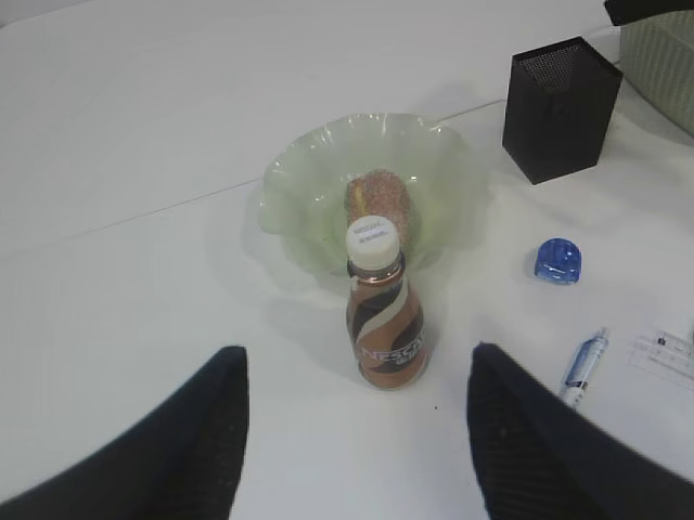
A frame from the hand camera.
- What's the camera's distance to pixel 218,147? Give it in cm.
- ~65.5 centimeters
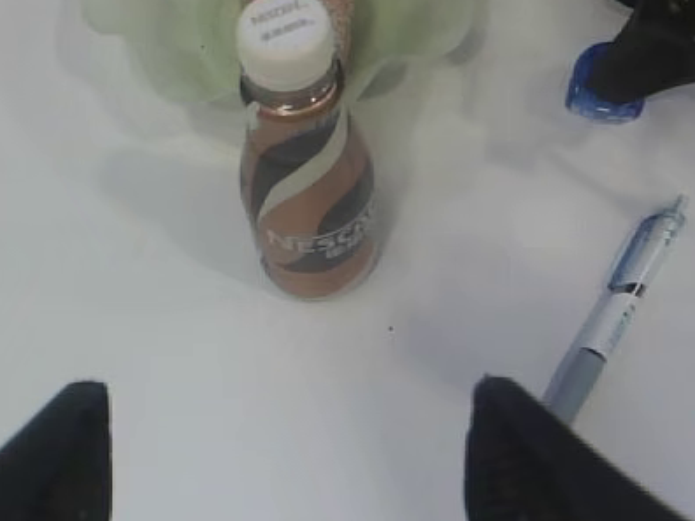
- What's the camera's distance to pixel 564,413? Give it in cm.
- ~37.4 centimeters
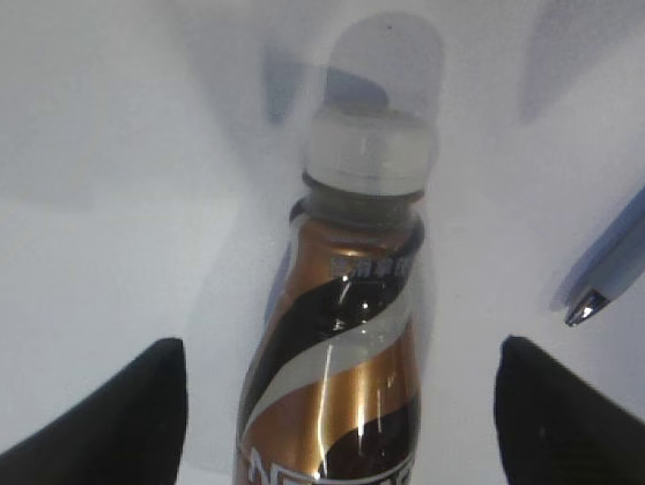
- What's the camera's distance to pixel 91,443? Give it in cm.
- ~8.0 centimeters
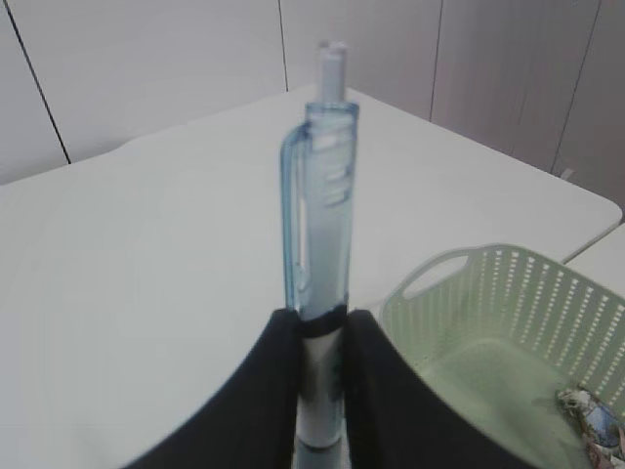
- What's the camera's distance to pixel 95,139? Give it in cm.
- ~76.0 centimeters
